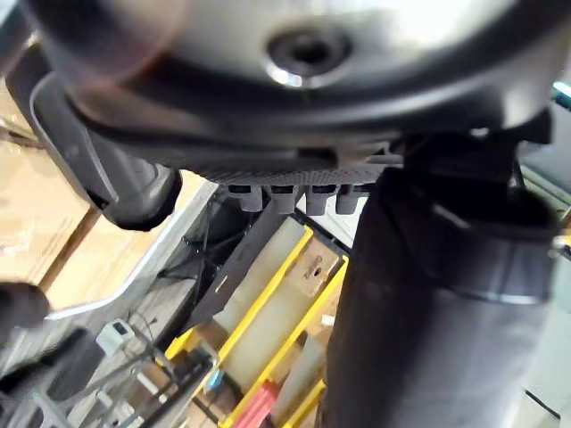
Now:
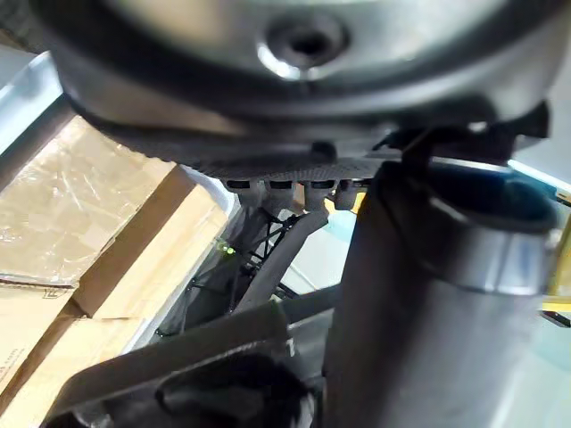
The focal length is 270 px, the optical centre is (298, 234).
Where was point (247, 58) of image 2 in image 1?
moved
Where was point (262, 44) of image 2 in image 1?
moved
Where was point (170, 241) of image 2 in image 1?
hidden
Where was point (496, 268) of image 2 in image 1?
moved
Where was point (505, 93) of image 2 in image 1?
moved
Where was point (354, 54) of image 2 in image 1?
moved
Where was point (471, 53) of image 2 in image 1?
on the gripper
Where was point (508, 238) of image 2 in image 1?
moved
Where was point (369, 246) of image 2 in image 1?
on the gripper
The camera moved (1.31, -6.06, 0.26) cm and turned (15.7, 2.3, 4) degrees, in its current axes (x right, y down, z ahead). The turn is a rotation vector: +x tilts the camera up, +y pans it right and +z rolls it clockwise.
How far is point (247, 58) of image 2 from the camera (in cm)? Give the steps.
Match in image 1: it moved, so can't triangulate
Depth ≈ 4.2 cm
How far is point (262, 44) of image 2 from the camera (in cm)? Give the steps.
Match in image 1: it moved, so can't triangulate
Depth ≈ 4.0 cm
